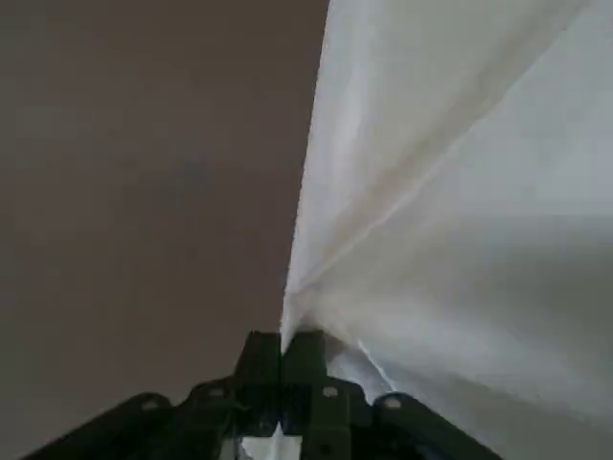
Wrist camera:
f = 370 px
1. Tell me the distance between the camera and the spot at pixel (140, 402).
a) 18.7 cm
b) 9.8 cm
b) 9.8 cm
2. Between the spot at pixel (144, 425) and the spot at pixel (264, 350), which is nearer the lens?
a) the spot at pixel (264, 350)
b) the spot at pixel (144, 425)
b) the spot at pixel (144, 425)
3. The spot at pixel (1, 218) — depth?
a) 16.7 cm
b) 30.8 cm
b) 30.8 cm
